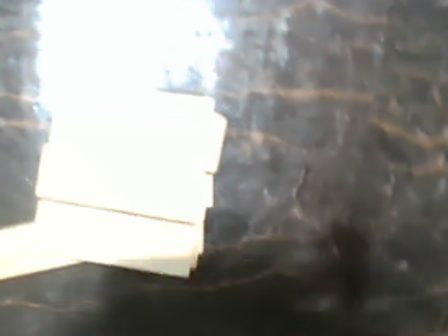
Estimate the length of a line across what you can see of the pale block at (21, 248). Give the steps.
True size: about 2.5 cm
Edges: (16, 225), (27, 273)
Apparent size = sqrt((27 - 16)^2 + (273 - 225)^2) = 49 px
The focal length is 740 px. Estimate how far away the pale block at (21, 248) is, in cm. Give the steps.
Distance from the camera = focal length * true size / apparent size = 740 * 2.5 / 49 = 37.8 cm
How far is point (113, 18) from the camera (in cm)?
39.6
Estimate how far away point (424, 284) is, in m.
0.424
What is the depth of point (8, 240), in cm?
37.2
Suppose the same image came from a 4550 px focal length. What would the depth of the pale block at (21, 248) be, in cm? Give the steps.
Distance from the camera = focal length * true size / apparent size = 4550 * 2.5 / 49 = 232.1 cm
